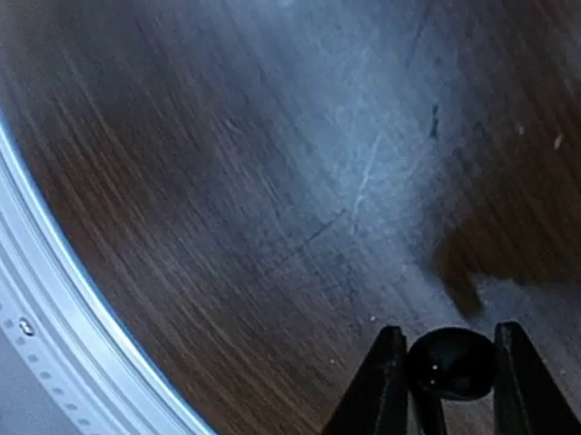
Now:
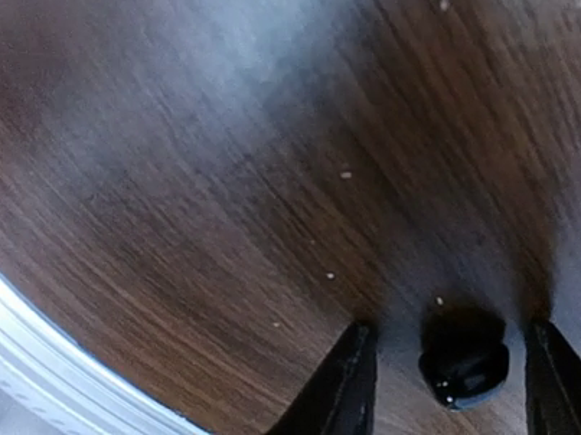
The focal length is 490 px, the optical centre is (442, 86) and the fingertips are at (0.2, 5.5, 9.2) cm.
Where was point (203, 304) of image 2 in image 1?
[281, 341]
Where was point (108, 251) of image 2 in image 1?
[216, 295]
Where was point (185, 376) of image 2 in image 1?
[255, 413]
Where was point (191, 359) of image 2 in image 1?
[263, 395]
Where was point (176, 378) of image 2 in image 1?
[246, 415]
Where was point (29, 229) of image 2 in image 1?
[156, 276]
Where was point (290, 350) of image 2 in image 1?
[341, 386]
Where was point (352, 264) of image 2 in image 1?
[389, 307]
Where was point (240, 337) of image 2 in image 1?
[304, 373]
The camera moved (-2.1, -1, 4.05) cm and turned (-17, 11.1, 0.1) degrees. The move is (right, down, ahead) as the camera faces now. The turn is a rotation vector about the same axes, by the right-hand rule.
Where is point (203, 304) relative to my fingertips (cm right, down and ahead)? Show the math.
Same point in image 1: (281, 341)
Lens distortion: too large to triangulate
Depth ≈ 8.9 cm
Right of the camera ≈ -5.1 cm
Down from the camera ≈ 4.7 cm
Offset = (right, down, depth) - fingertips = (-5.1, 4.7, 8.9) - (0.2, 5.5, 9.2) = (-5.3, -0.8, -0.3) cm
Would closing now pinch that exact spot? no
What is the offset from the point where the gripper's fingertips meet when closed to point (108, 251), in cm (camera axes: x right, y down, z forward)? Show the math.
Same point in image 1: (216, 295)
Lens distortion: too large to triangulate
Depth ≈ 8.2 cm
Right of the camera ≈ -7.0 cm
Down from the camera ≈ 3.5 cm
Offset = (right, down, depth) - fingertips = (-7.0, 3.5, 8.2) - (0.2, 5.5, 9.2) = (-7.2, -2.0, -1.0) cm
Would closing now pinch that exact spot? no
